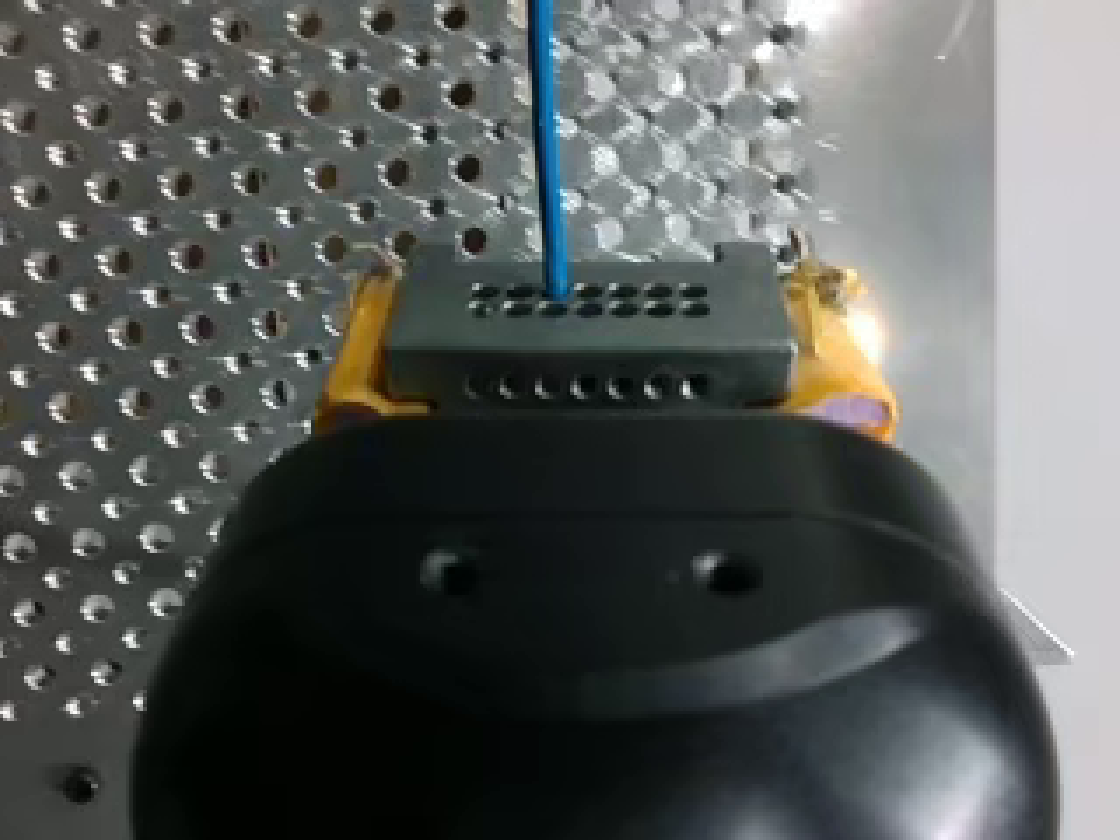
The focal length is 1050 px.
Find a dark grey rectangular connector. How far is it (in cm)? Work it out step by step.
Position in the image: (670, 337)
Opposite edges: (389, 329), (788, 324)
Span in the image = sqrt((788 - 389)^2 + (329 - 324)^2) = 399 px
Physical span: about 4.7 cm
Depth = focal length * physical span / span in the image = 1050 * 4.7 / 399 = 12.4 cm
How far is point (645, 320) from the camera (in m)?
0.123
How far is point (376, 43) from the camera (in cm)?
29.0
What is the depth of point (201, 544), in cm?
31.1
